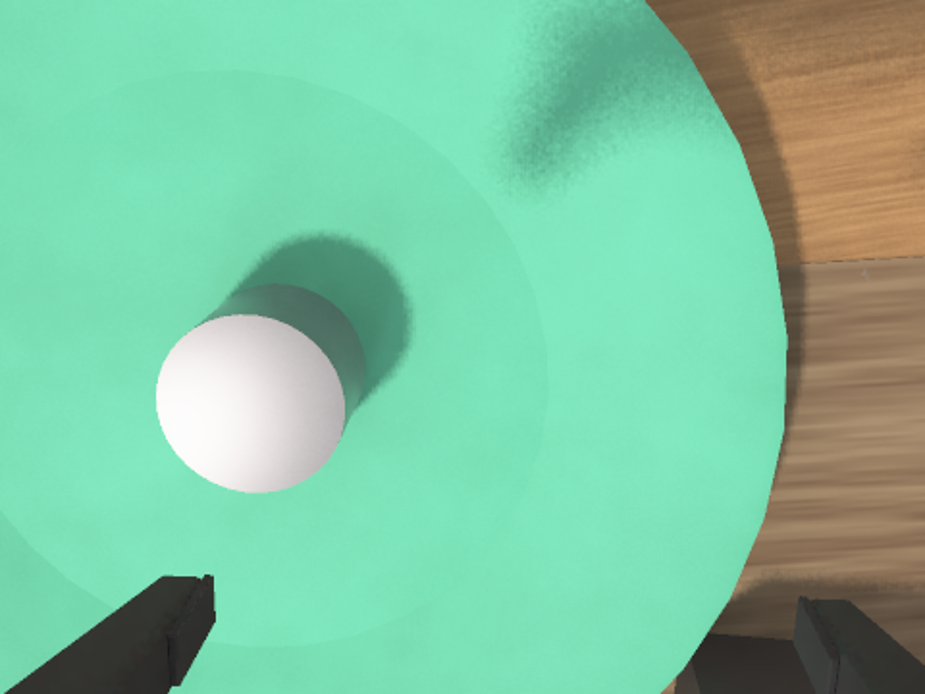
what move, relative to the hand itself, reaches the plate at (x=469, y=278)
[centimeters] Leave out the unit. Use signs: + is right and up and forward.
-1.1, 2.3, 11.9
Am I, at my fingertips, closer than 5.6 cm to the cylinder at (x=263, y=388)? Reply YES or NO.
NO
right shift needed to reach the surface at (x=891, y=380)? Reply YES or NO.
YES
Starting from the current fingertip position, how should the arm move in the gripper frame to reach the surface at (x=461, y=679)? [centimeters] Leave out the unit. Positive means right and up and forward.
-1.4, -8.7, 11.3
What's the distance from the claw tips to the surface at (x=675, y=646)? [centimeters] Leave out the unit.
13.2
